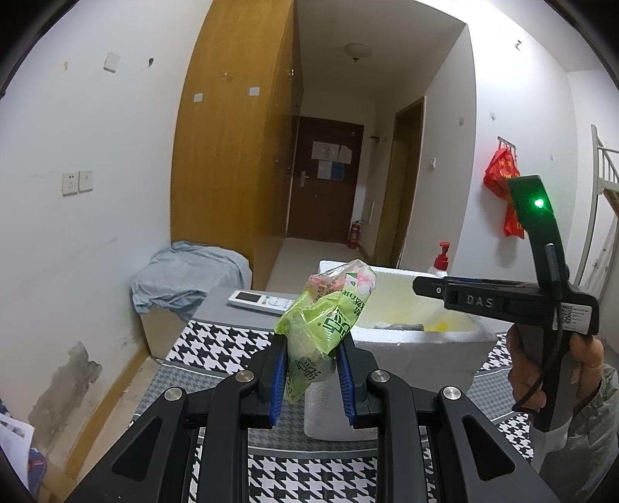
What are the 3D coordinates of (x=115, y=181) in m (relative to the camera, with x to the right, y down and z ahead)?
(-0.880, -0.396, 0.744)

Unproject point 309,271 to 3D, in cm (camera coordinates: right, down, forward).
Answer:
(-2.3, 2.8, 273.1)

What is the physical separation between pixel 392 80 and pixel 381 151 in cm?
106.9

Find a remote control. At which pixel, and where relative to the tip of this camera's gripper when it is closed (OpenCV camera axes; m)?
[261,300], offset (-0.105, 0.030, 0.364)

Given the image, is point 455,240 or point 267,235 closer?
point 455,240

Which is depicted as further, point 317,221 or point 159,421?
point 317,221

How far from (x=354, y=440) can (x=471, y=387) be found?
0.778ft

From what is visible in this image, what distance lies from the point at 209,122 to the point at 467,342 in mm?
1526

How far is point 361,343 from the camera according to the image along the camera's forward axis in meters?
0.168

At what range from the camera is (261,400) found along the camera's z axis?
0.071 m

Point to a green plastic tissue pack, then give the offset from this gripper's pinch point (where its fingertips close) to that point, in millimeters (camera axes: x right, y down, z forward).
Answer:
[322, 320], offset (5, -13, -31)

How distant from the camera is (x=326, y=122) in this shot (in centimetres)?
332.7

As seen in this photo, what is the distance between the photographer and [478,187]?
117.2cm

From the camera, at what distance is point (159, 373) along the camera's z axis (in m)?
0.275

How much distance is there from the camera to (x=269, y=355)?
0.304 ft

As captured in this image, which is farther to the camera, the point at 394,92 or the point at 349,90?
the point at 349,90

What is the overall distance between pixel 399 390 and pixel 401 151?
296.1 cm

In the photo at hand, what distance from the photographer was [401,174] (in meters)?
2.539

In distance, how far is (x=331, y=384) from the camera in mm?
184
